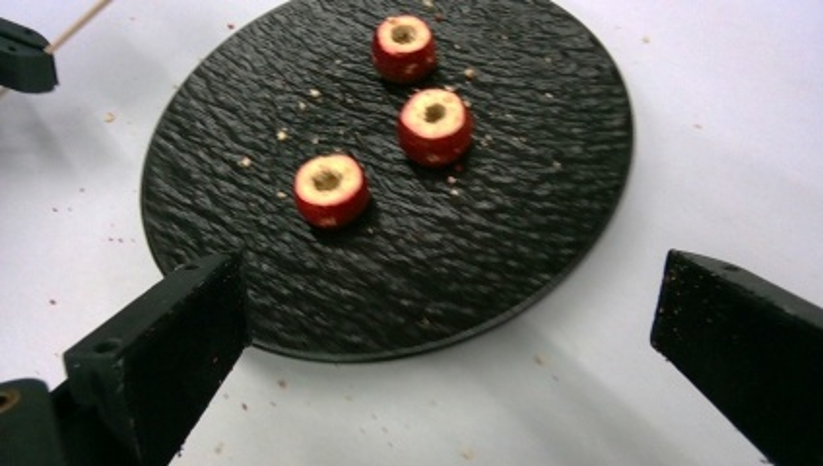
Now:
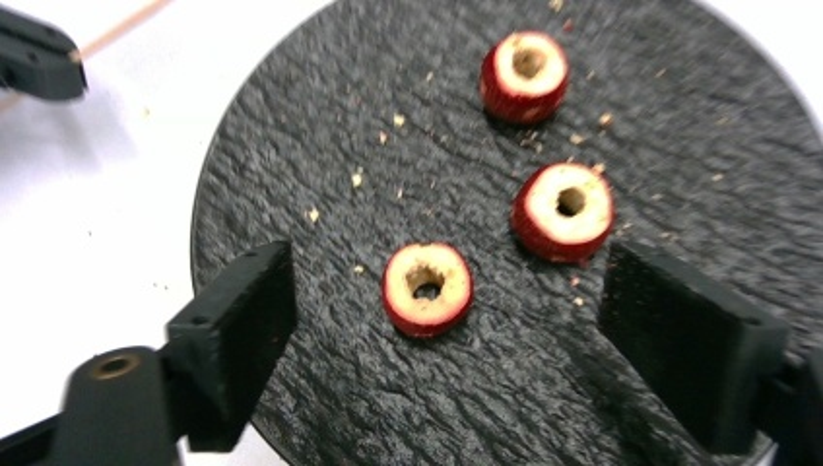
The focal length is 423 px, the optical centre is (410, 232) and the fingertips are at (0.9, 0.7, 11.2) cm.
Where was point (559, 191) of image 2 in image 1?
[426, 107]
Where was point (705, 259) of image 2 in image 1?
[546, 148]
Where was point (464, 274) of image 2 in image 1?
[358, 171]
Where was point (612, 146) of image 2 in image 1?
[475, 89]
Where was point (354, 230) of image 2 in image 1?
[279, 170]
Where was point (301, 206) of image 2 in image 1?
[236, 157]
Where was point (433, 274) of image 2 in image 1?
[334, 176]
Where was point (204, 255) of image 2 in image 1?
[153, 192]
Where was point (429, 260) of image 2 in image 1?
[330, 165]
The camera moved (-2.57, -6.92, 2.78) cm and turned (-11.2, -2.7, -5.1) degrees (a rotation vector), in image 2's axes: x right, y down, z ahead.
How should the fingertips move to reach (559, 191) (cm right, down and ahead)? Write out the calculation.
In image 1: (426, 107)
Lens distortion: small
Without the rotation = (426, 107) rotated by (11.2, 2.7, 5.1) degrees = (464, 13)
Parallax in y = 13 - 191 = -178 px
Pixels from centre = 13 - 232 = -219 px
Depth = (focal length × move down - pixels from centre × move ahead) / parallax = (423 × (-6.92) - (-219) × 2.78) / (-178) = (-2927.16 - (-608.82)) / (-178) = -2318.34 / (-178) = 13.0 cm
Right of the camera = (x - centre x) × depth / focal length = (559 - 410) × 13.0 / 423 = 4.6 cm
Down from the camera = (y - centre y) × depth / focal length = (191 - 232) × 13.0 / 423 = -1.3 cm
From the fingertips = (right, down, depth) - fingertips = (4.6, -1.3, 13.0) - (0.9, 0.7, 11.2) = (3.7, -2.0, 1.8) cm
Would closing now pinch that exact spot? no
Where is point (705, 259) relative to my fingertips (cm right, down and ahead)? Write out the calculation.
In image 1: (546, 148)
Lens distortion: small
Without the rotation = (546, 148) rotated by (11.2, 2.7, 5.1) degrees = (589, 70)
Parallax in y = 70 - 259 = -189 px
Pixels from centre = 70 - 232 = -162 px
Depth = (focal length × move down - pixels from centre × move ahead) / parallax = (423 × (-6.92) - (-162) × 2.78) / (-189) = (-2927.16 - (-450.36)) / (-189) = -2476.8 / (-189) = 13.1 cm
Right of the camera = (x - centre x) × depth / focal length = (705 - 410) × 13.1 / 423 = 9.1 cm
Down from the camera = (y - centre y) × depth / focal length = (259 - 232) × 13.1 / 423 = 0.8 cm
From the fingertips = (right, down, depth) - fingertips = (9.1, 0.8, 13.1) - (0.9, 0.7, 11.2) = (8.2, 0.1, 1.9) cm
Would closing now pinch that exact spot? no
